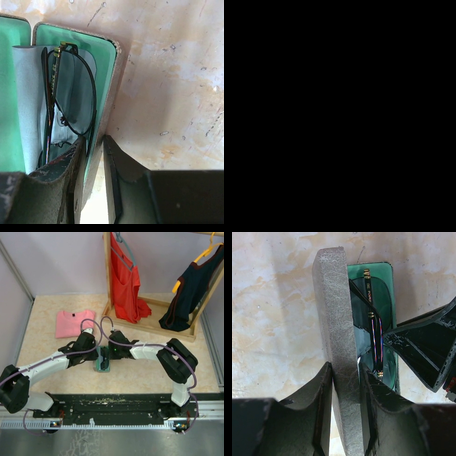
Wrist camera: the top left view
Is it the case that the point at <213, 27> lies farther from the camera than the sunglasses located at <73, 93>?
No.
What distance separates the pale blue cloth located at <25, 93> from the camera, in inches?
It's 4.9 in away.
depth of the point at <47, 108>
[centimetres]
The camera is 13.0 cm from the point at <47, 108>.
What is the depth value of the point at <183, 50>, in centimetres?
Looks like 11.3 cm.
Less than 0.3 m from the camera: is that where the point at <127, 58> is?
Yes.
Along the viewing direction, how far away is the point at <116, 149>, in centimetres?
Looks like 10.9 cm.
